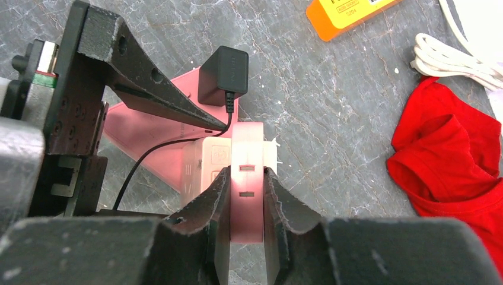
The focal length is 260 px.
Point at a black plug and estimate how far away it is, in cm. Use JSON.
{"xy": [224, 69], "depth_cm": 18.8}
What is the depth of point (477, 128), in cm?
35.6
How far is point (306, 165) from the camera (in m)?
0.293
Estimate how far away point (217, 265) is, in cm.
6.8
